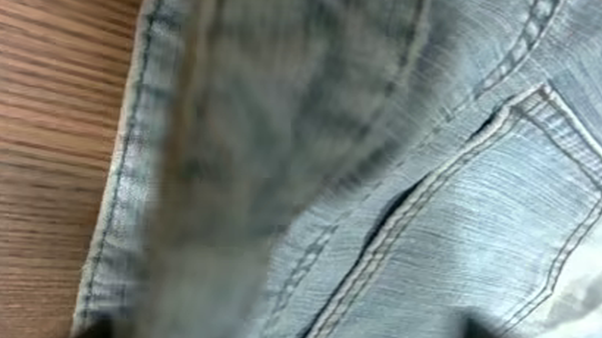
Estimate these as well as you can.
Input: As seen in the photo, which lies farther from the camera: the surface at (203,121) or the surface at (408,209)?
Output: the surface at (408,209)
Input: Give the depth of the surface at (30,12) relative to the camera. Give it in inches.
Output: 3.8 inches
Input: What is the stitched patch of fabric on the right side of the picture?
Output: A pocket
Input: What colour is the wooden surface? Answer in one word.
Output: Brown
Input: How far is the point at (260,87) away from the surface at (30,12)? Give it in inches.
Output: 2.1 inches
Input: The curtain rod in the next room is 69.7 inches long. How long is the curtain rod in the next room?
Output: The curtain rod in the next room is 69.7 inches long.
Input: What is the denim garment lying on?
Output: The denim garment is lying on a wooden surface.
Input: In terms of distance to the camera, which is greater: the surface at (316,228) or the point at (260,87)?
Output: the surface at (316,228)
